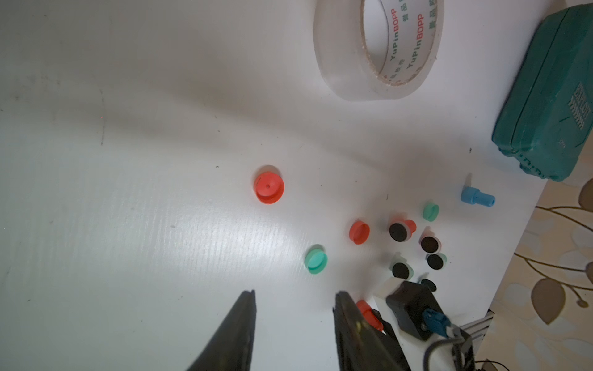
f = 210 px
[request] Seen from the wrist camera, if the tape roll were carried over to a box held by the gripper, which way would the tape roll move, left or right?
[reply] left
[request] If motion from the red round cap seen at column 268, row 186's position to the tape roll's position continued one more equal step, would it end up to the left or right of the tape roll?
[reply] right
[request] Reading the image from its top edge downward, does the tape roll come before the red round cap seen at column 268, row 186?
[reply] yes
